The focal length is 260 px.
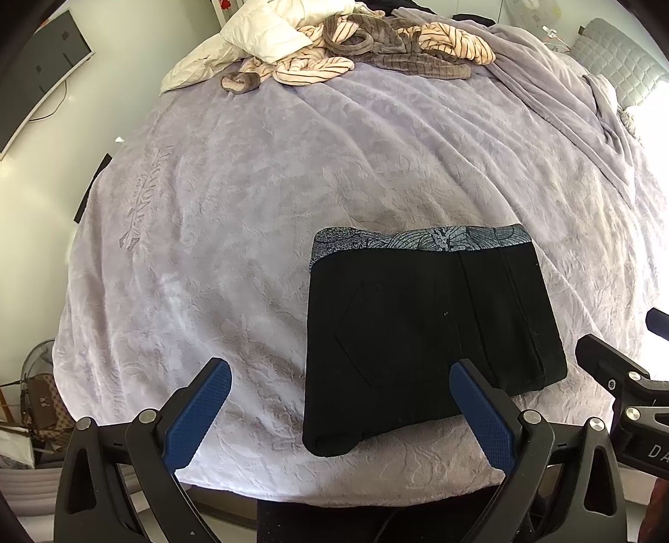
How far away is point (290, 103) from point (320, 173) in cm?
21.3

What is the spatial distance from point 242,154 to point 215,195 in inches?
3.62

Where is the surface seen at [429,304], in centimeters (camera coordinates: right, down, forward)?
(8.8, 3.0, 23.3)

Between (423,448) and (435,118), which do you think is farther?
(435,118)

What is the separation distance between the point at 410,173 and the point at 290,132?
0.702 ft

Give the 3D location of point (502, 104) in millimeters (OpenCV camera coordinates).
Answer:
(394, -403, 438)

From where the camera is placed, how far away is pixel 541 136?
0.399 m

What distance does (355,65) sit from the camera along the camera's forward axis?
19.77 inches

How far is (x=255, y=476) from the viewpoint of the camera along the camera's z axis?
20.8 centimetres

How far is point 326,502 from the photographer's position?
0.197 metres

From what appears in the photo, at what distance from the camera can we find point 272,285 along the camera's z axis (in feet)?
1.012

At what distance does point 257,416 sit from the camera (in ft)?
0.782

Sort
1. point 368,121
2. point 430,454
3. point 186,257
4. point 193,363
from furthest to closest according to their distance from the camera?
point 368,121 > point 186,257 > point 193,363 > point 430,454

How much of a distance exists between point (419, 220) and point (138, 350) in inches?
16.67

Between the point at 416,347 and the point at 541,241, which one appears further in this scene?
the point at 541,241

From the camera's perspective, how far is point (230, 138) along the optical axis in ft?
1.380

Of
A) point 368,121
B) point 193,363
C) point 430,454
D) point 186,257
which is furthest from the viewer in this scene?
point 368,121

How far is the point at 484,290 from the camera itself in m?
0.236

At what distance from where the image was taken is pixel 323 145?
0.386 m

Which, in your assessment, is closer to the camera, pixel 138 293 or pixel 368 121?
pixel 138 293

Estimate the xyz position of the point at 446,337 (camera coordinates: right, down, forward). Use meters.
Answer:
(0.102, 0.059, 0.220)

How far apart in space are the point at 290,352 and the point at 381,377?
114 millimetres

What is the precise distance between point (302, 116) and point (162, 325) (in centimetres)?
41.1
